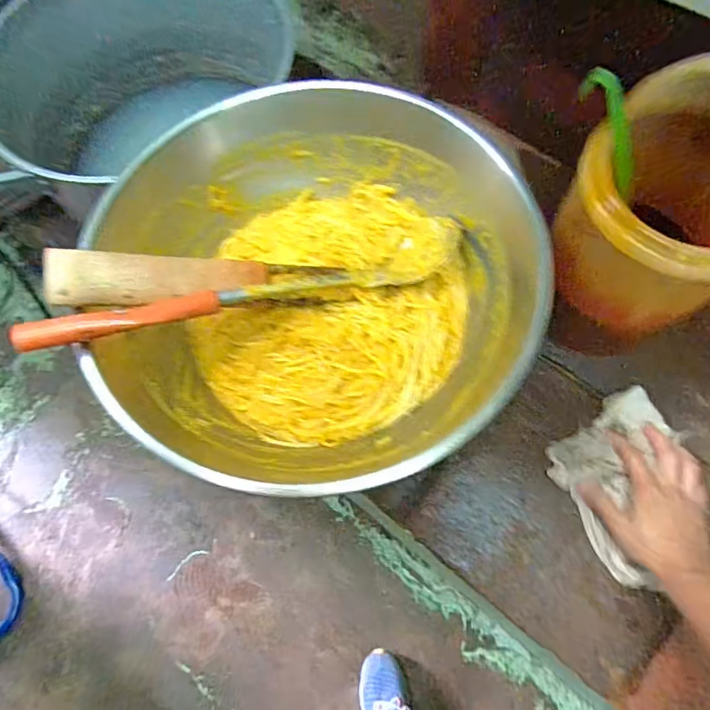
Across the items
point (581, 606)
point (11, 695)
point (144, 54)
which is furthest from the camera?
point (11, 695)

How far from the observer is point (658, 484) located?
1.675 ft

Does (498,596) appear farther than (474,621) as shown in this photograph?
No

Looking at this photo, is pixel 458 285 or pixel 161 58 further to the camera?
pixel 161 58

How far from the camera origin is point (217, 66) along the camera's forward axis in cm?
95.9

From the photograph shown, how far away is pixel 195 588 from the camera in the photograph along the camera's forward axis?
3.681ft

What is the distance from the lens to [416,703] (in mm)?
1041

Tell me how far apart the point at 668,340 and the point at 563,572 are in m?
0.316

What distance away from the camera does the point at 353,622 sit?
3.599ft

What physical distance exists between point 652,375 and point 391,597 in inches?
30.94

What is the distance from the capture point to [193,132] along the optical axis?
1.827ft

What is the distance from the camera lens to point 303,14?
0.867 metres

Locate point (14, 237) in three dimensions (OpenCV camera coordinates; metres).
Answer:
(-0.864, -0.298, 1.221)

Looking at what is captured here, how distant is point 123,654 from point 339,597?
49.9 centimetres

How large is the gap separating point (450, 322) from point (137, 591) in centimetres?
103.0

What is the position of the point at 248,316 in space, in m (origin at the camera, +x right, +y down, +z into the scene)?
(-0.126, -0.045, 0.566)

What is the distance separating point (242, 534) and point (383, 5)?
1.106 meters

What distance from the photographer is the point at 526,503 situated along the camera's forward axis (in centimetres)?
56.9

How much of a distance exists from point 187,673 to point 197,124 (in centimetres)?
111.3

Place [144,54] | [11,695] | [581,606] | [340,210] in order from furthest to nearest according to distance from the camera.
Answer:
[11,695] > [144,54] > [340,210] > [581,606]

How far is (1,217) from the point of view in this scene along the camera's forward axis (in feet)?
3.852

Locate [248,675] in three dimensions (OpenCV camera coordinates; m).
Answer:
(-0.237, 0.715, 1.073)

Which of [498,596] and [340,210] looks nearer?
[498,596]
